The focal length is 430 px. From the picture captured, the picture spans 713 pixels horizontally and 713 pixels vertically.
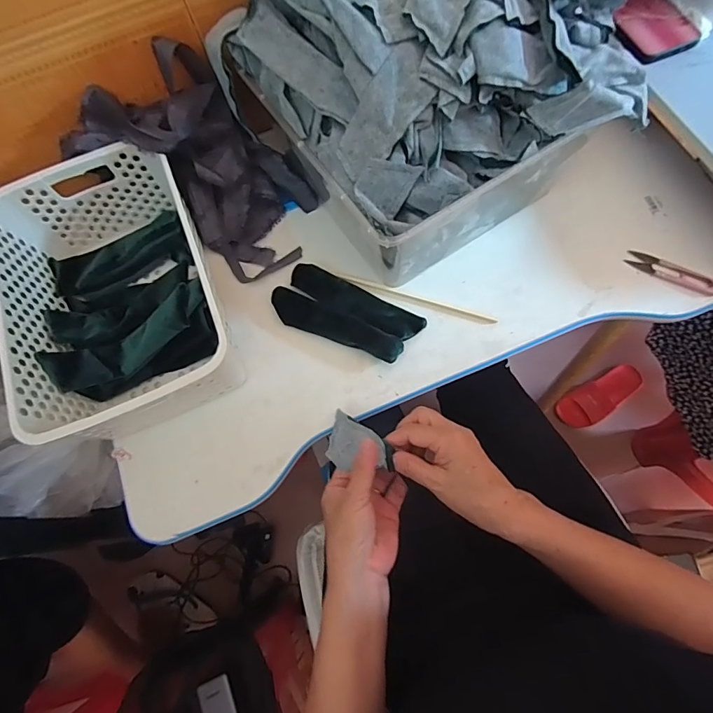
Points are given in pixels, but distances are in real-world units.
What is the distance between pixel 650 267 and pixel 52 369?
67.9cm

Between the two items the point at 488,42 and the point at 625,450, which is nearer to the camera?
the point at 488,42

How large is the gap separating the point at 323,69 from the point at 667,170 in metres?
0.436

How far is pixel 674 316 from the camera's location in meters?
0.484

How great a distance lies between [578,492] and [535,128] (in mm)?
441

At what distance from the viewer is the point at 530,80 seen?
39.1cm

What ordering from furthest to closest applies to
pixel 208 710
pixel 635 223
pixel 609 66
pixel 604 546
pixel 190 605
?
pixel 190 605 → pixel 208 710 → pixel 635 223 → pixel 609 66 → pixel 604 546

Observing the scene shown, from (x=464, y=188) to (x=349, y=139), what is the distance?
0.123m

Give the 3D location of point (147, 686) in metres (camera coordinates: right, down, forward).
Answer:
(-0.337, 0.531, 0.694)

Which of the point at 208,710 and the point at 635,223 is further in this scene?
the point at 208,710

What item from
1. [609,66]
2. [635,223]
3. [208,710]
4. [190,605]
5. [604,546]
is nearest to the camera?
[604,546]

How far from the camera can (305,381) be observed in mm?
505

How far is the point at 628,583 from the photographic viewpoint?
1.132ft

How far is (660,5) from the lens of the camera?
53.9 centimetres

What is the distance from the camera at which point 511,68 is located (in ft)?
1.240

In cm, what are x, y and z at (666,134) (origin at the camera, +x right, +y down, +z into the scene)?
(38.8, -27.7, 53.9)

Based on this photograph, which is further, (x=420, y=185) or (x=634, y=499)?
(x=634, y=499)

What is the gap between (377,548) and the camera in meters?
0.384

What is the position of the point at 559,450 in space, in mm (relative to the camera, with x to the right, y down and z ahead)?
(275, 128, 584)

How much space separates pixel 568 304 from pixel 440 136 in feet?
0.791

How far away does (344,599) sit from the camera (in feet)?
1.174

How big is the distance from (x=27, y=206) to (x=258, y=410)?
36.6cm

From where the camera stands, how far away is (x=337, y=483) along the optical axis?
0.414 metres
